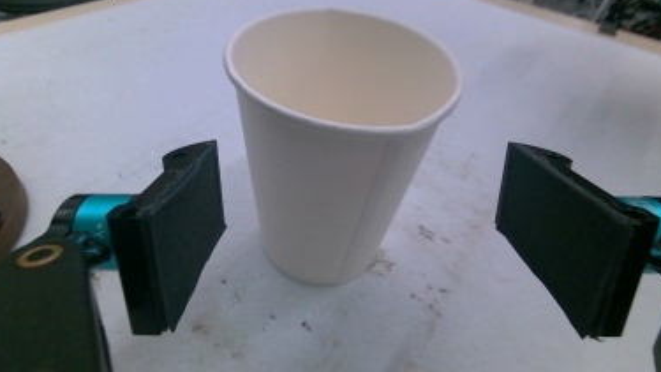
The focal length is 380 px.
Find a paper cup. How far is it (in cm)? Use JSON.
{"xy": [341, 138], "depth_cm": 9.4}
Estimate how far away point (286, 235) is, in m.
0.138
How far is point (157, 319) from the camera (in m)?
0.075
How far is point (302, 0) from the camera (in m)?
0.405
